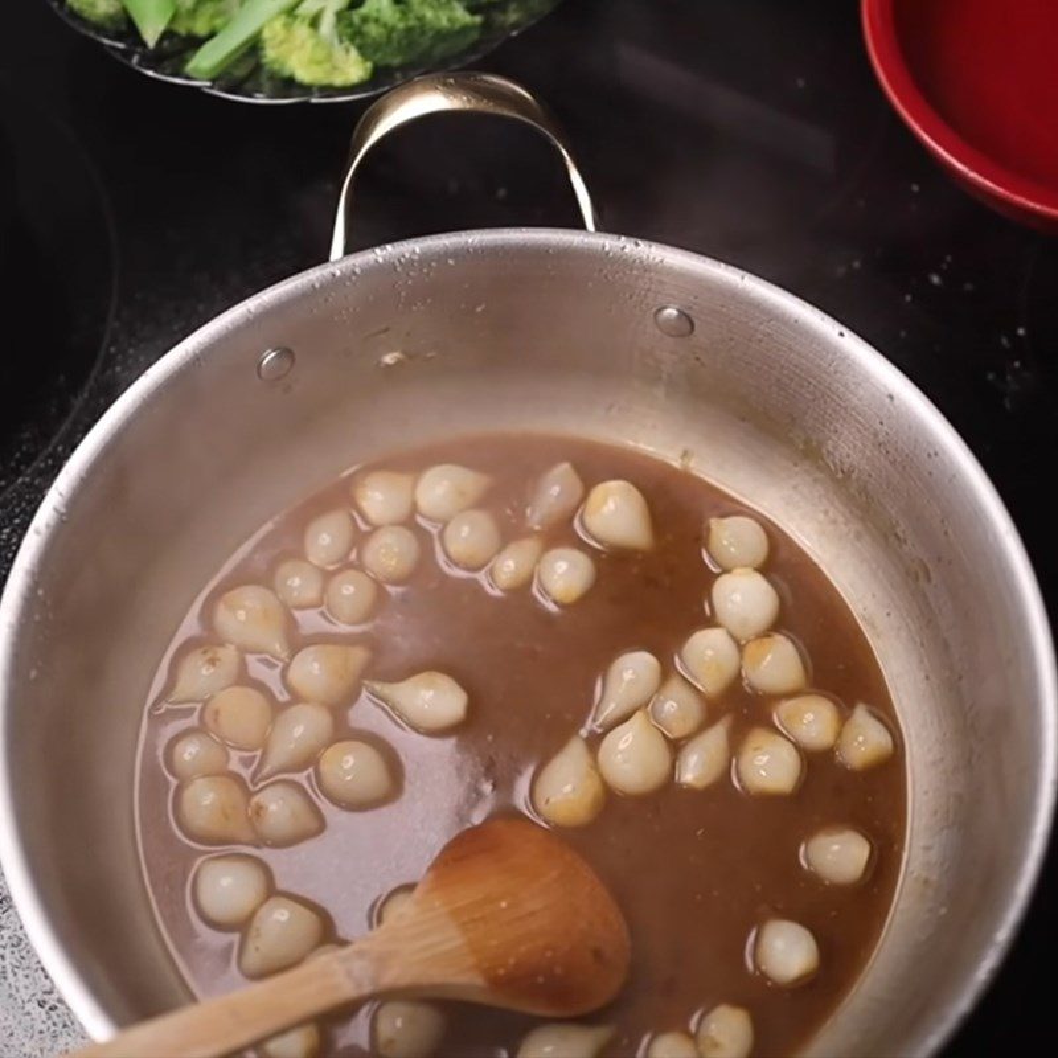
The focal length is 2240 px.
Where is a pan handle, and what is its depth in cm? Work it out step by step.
Pixel: (442, 102)
Opposite edges: (352, 144), (553, 115)
Apparent span = √((553 - 352)² + (144 - 115)²) = 203 px
Physical span ≈ 7.3 cm
Distance = focal length · physical span / apparent span = 2240 · 7.3 / 203 = 80.6 cm
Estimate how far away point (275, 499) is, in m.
0.873
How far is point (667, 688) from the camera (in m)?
0.815
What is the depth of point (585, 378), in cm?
88.5
